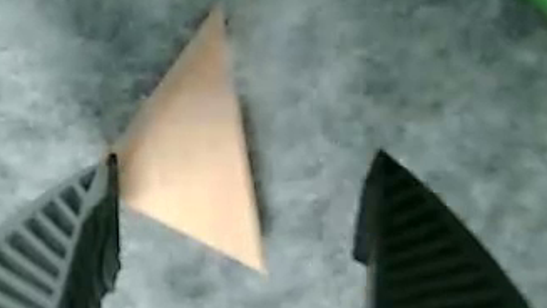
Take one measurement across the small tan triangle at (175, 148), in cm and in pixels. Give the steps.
Real size ≈ 2.1 cm
Edge pixels: (117, 158), (244, 138)
Size in the image = √((244 − 117)² + (158 − 138)²) = 129 px
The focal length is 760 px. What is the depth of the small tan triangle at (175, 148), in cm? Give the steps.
Distance from the camera = focal length × real size / size in the image = 760 × 2.1 / 129 = 12.4 cm
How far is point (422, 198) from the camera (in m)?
0.108
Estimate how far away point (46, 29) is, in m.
0.116
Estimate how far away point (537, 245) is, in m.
0.137
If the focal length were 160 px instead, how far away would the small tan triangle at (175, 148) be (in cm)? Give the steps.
Distance from the camera = focal length × real size / size in the image = 160 × 2.1 / 129 = 2.6 cm
